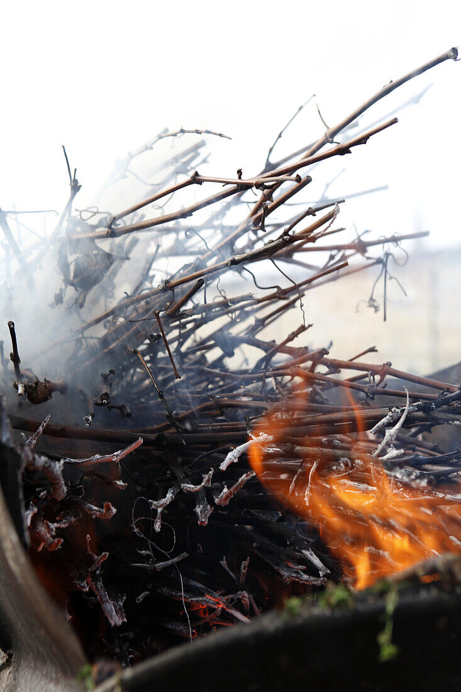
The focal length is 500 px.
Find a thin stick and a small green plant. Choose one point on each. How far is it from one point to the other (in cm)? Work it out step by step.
Thin stick: pixel (166, 344), depth ≈ 70.9 cm
Small green plant: pixel (388, 626), depth ≈ 34.7 cm
Offset across the image ≈ 28.3 cm
Depth offset = 70.9 − 34.7 = 36.2 cm
Straight-line distance = √(offset across the image² + depth offset²) = √(28.3² + 36.2²) = 45.9 cm
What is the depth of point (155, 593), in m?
0.678
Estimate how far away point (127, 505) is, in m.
0.770
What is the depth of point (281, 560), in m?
0.668
